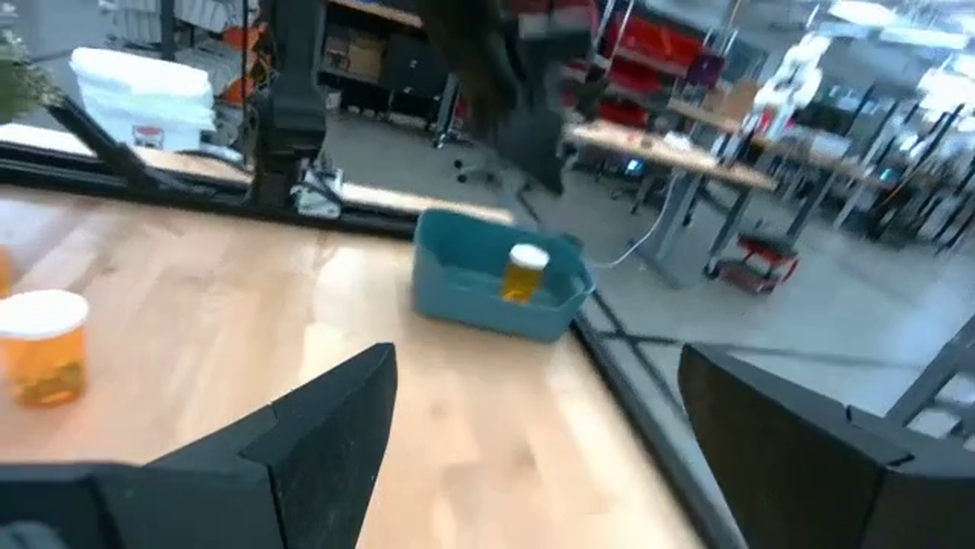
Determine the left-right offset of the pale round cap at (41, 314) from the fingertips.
Left 28.9 cm.

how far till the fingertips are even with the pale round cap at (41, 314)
17.9 cm.

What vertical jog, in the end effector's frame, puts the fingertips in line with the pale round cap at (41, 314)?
Down 7.3 cm.

